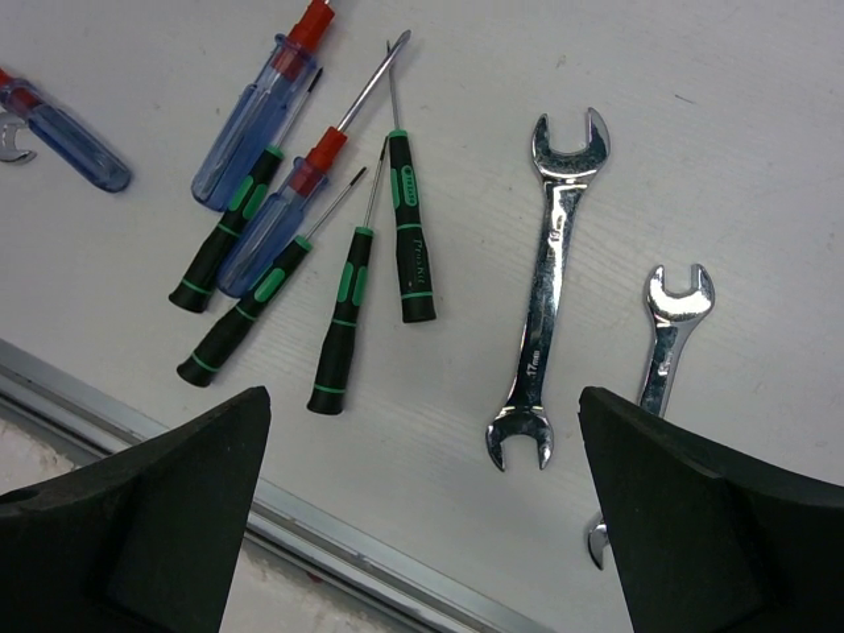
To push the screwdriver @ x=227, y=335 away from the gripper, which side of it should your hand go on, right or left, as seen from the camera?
right

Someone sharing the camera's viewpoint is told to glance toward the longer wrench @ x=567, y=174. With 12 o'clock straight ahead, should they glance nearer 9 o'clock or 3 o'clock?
3 o'clock

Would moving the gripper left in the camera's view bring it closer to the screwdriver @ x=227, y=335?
yes

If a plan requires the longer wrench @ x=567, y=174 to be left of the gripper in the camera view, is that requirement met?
no

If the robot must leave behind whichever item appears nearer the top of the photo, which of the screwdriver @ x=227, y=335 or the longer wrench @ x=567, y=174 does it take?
the screwdriver

